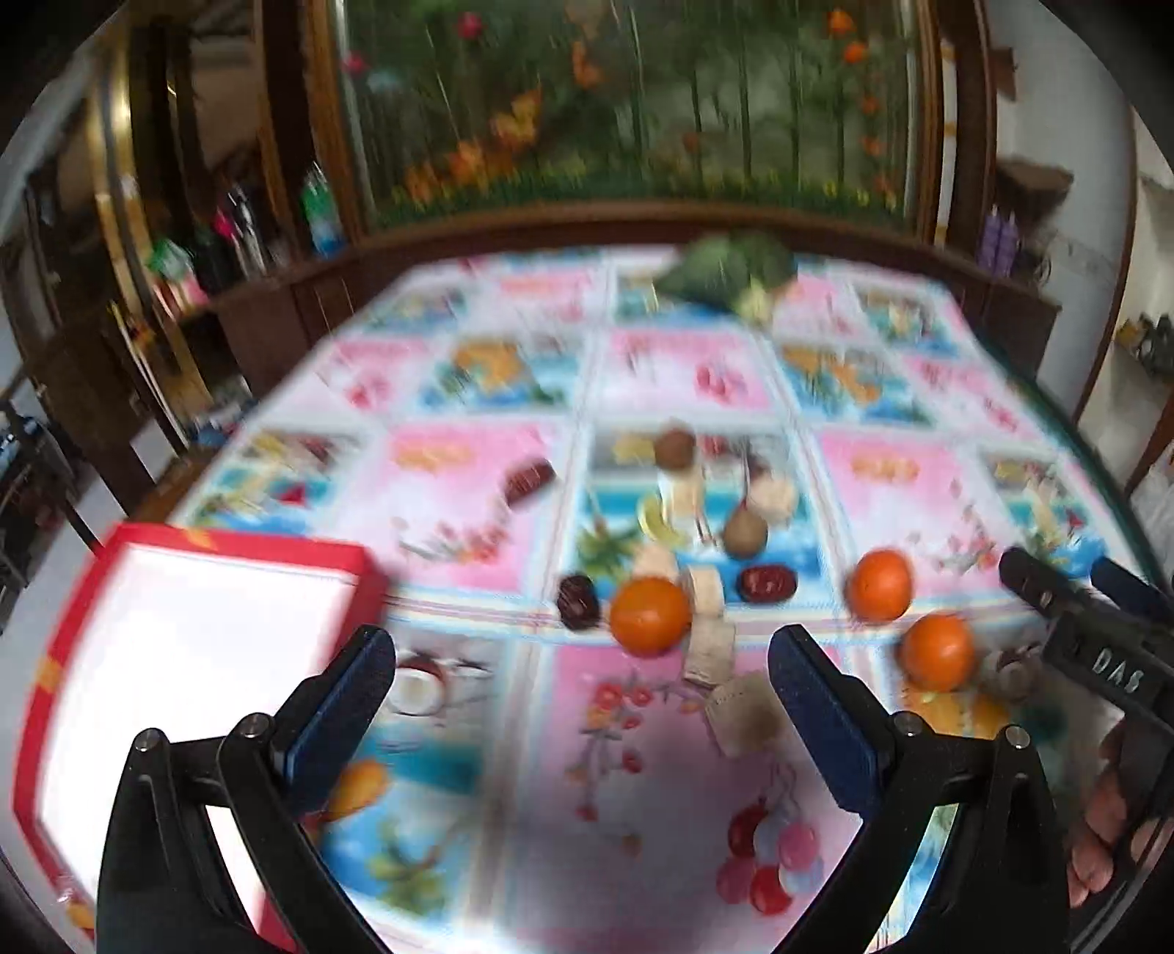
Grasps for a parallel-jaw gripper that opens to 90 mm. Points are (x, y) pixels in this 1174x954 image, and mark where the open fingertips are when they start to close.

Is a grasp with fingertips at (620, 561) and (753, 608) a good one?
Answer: No

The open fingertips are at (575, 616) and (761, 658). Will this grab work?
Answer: Yes

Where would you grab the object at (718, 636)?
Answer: [[608, 589], [743, 648]]

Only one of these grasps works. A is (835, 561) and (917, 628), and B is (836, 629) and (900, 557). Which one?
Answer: B

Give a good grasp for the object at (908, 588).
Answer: [[853, 654], [894, 546]]

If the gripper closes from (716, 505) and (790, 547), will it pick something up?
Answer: Yes

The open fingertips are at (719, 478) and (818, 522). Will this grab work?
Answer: Yes

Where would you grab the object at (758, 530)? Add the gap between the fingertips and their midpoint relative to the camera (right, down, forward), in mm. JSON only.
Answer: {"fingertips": [[707, 542], [798, 493]], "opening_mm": 66, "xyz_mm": [90, 10, 222]}

